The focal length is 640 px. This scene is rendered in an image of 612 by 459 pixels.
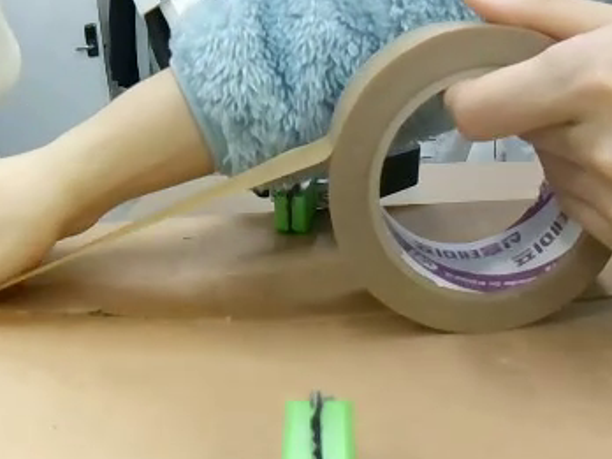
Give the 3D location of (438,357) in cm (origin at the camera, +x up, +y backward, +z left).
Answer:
(-4.3, -20.7, -4.5)

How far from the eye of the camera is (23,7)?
3.624 metres

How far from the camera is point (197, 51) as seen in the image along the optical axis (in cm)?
26.2

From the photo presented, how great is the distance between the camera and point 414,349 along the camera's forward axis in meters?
0.212

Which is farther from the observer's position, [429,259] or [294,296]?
[294,296]

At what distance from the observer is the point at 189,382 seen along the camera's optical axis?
0.203m

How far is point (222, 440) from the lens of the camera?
6.80 inches

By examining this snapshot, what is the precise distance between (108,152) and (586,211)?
197mm

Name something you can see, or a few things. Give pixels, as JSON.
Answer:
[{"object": "tape roll", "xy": [470, 174]}]

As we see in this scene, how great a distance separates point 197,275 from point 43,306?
0.073 metres

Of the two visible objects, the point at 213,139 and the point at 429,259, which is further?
the point at 213,139

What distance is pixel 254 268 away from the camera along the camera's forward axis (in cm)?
28.8

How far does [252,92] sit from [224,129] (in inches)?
0.78

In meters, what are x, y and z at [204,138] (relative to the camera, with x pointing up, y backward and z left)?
(0.040, -0.268, 0.044)

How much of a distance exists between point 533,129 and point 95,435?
16.6 cm

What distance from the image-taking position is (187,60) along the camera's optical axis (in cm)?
26.3

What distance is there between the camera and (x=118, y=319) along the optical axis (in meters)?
0.250
